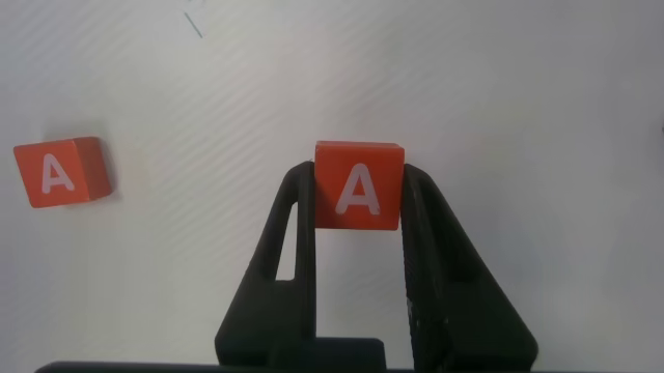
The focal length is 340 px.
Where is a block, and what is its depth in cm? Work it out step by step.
Pixel: (358, 169)
Opposite edges: (357, 228), (360, 142)
Apparent span = √((360 - 357)² + (228 - 142)²) = 86 px
Actual span ≈ 3.0 cm
Distance = focal length · actual span / apparent span = 340 · 3.0 / 86 = 11.9 cm
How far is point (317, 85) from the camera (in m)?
0.152
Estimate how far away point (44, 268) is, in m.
0.172
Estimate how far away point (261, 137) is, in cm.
15.8
